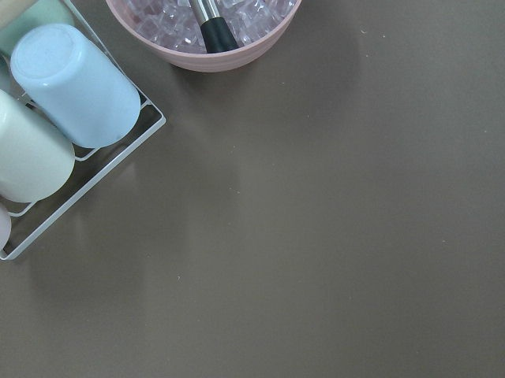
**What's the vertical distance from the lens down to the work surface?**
around 39.7 cm

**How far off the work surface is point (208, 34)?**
around 8.1 cm

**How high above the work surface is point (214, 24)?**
around 8.3 cm

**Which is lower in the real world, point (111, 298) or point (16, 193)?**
point (111, 298)

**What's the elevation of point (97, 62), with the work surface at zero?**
around 15.1 cm

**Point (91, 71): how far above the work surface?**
around 15.4 cm

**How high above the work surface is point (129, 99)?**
around 11.0 cm

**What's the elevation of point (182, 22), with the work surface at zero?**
around 4.8 cm

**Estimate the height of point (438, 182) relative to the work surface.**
around 0.0 cm

